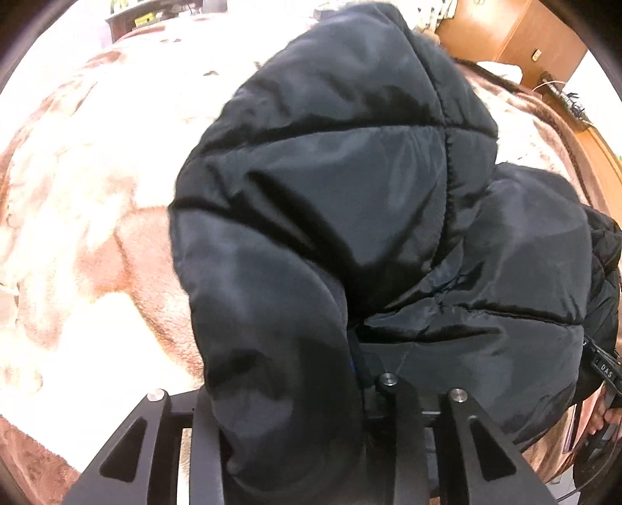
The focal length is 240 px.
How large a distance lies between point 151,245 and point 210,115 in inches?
7.62

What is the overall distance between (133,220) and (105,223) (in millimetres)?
33

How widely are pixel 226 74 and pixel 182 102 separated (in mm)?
102

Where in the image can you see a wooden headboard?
(501, 35)

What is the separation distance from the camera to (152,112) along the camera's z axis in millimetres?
223

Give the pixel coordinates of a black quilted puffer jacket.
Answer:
(350,202)

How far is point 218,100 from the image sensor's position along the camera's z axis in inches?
9.97

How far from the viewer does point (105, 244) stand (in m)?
0.15

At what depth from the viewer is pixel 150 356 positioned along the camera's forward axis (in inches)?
5.22

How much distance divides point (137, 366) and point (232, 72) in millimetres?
431

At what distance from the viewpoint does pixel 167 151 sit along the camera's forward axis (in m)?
0.21

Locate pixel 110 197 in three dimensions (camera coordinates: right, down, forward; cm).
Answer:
(-20.2, -7.6, 17.1)

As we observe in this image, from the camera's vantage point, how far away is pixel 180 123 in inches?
8.87

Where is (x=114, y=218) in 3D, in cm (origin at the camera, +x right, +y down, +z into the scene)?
(-18.3, -5.0, 16.6)

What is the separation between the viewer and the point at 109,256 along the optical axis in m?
0.15

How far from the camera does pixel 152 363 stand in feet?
0.43
